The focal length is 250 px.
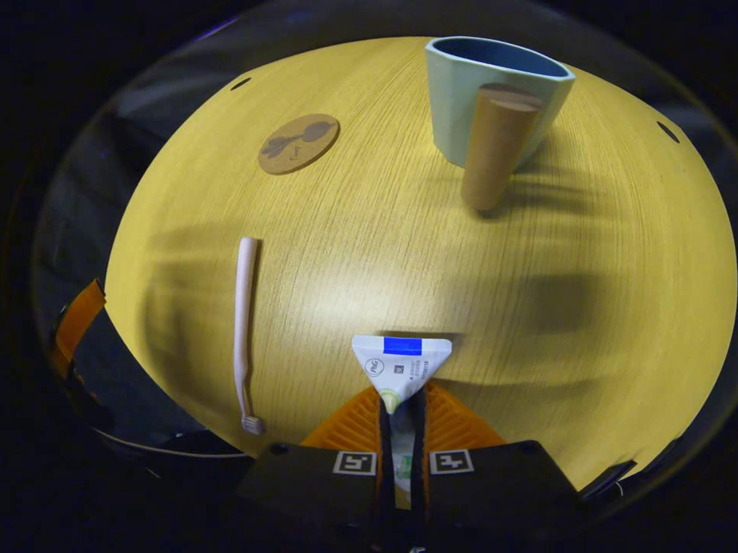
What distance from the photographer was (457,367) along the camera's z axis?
0.436 ft

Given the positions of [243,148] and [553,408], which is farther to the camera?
[243,148]

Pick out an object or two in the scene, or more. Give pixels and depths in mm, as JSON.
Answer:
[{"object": "cup", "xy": [453, 98], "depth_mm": 89}, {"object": "toothpaste", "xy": [400, 361], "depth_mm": 117}]

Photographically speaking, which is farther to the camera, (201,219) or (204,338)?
(201,219)

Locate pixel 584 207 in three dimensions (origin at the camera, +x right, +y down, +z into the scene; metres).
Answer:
(0.153, -0.060, 0.122)

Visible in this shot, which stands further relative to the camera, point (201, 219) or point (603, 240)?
point (201, 219)

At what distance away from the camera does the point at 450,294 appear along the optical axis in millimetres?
142

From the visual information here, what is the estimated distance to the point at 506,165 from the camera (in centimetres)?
8.2

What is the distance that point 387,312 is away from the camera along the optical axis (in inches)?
5.93

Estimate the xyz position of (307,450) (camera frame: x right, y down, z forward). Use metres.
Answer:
(-0.026, 0.070, 0.067)

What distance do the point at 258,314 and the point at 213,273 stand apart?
0.250 ft

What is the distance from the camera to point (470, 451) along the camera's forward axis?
0.194 feet

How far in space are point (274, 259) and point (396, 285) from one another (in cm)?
9.7

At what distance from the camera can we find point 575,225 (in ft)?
0.404

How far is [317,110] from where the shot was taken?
0.678ft

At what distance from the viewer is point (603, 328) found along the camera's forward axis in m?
0.106

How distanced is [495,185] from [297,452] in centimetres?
15.2

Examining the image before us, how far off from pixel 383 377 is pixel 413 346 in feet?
0.076
